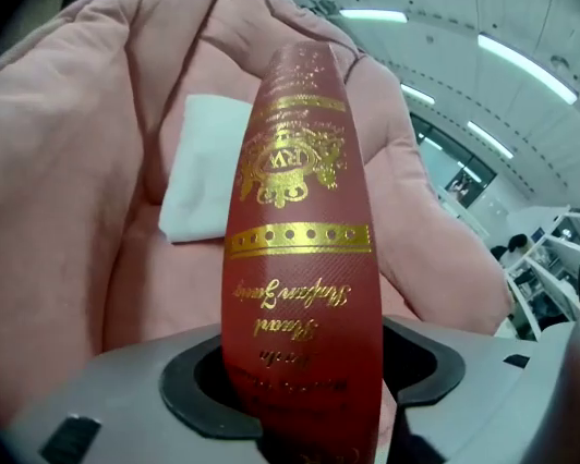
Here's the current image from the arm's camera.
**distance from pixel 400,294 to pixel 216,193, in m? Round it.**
roughly 0.30 m

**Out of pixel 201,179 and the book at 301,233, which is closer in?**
the book at 301,233

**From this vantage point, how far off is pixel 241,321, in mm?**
roughly 65 mm

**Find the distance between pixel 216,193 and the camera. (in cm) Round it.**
roughly 17 cm

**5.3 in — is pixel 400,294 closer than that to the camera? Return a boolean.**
false

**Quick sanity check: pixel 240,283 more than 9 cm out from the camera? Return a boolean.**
false

